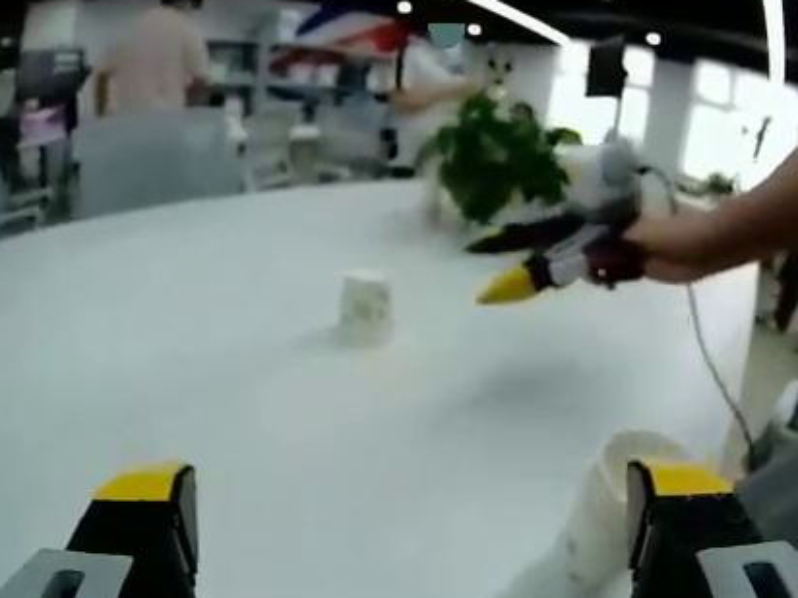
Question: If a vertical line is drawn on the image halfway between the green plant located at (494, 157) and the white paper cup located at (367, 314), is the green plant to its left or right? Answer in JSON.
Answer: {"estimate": "right"}

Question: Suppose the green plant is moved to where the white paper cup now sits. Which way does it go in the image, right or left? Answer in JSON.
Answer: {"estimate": "left"}

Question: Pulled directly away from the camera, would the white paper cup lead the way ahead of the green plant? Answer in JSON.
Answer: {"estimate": "no"}

